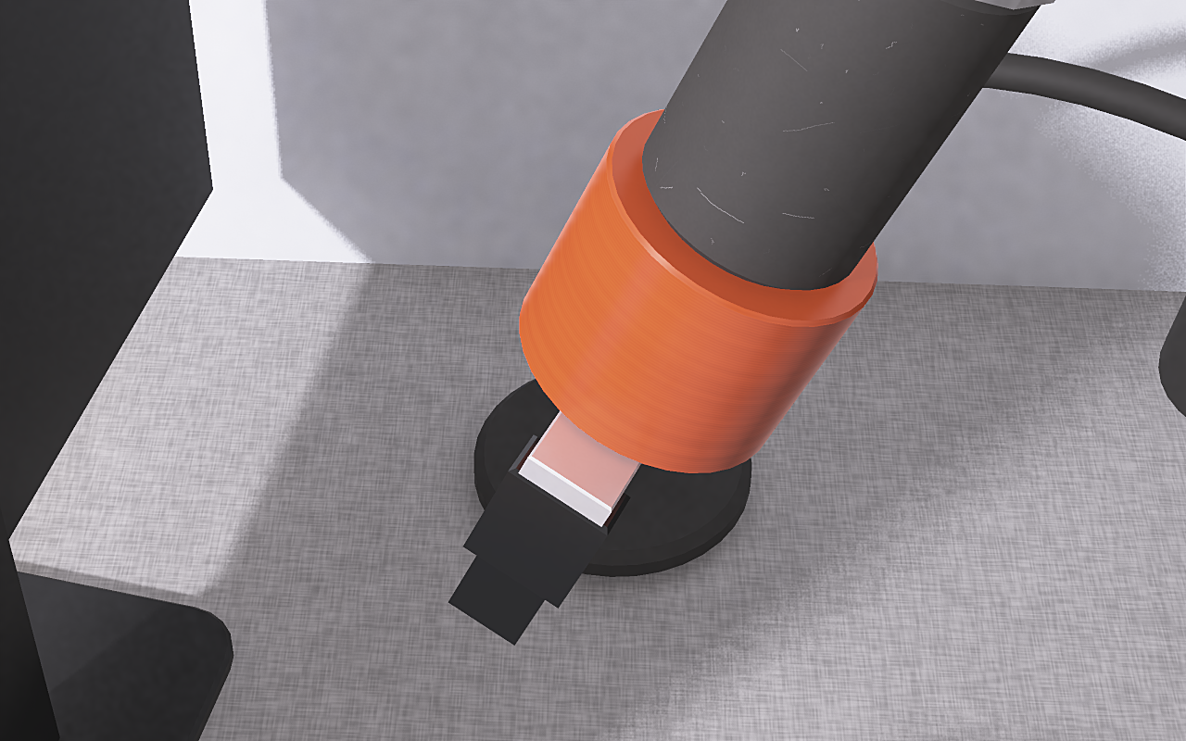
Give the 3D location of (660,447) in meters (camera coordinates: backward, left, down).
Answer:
(-0.404, -0.014, 0.016)

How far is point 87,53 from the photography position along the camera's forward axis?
2.679 ft

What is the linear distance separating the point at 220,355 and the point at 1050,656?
1.453 feet

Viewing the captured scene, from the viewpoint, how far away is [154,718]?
0.856m

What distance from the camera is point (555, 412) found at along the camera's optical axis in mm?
986

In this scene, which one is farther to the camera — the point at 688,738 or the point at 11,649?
the point at 688,738

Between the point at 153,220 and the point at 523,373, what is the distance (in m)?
0.212

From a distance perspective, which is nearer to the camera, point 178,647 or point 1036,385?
point 178,647

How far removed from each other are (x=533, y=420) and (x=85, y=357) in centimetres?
22.4

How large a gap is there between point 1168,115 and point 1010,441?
307 millimetres

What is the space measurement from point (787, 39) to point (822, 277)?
53mm

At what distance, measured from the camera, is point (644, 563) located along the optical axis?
92.4cm

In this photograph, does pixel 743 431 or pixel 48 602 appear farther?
pixel 48 602

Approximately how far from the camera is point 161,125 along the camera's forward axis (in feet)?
2.987

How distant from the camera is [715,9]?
0.973 m

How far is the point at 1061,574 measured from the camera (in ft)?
3.098

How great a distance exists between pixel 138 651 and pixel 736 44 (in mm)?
598

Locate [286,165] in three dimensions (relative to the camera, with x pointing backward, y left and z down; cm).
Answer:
(-104.4, 16.0, -10.7)

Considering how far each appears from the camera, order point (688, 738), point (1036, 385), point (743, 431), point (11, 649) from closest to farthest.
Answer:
point (743, 431)
point (11, 649)
point (688, 738)
point (1036, 385)

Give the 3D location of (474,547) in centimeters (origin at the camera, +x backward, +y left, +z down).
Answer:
(-41.7, 2.5, 3.7)

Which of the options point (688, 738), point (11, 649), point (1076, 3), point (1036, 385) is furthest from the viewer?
point (1036, 385)

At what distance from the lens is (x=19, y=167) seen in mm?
773

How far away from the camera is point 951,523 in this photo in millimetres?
965
